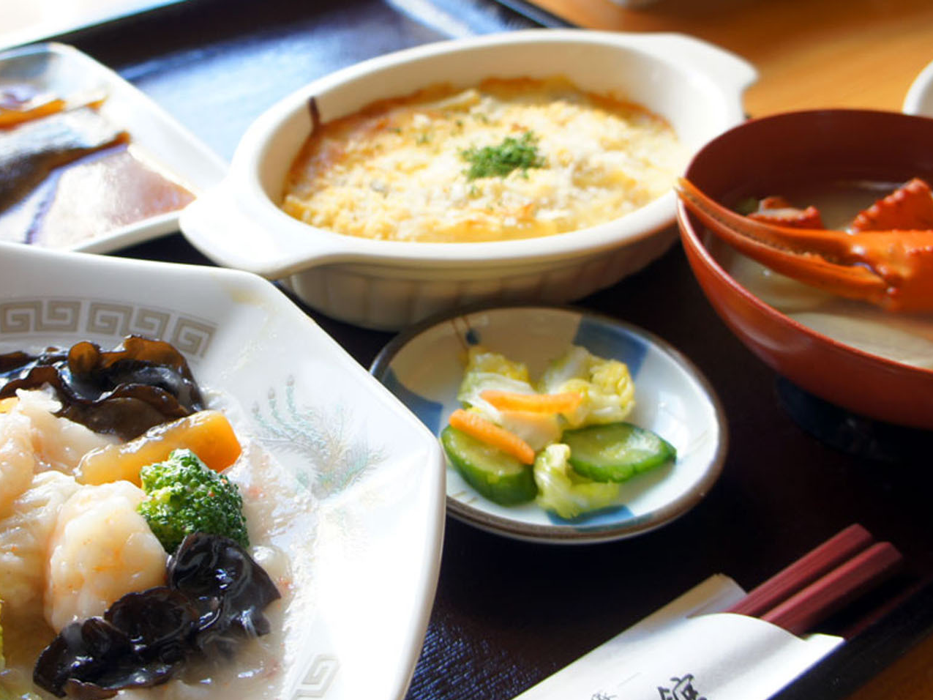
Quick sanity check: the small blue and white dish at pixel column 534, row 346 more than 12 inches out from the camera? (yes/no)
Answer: Yes.
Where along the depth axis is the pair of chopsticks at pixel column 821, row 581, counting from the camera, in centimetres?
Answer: 31.3 centimetres.
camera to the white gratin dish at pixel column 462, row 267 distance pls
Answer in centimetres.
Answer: 37.2 centimetres.
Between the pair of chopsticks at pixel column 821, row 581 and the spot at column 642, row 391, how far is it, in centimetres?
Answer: 8.6 centimetres.
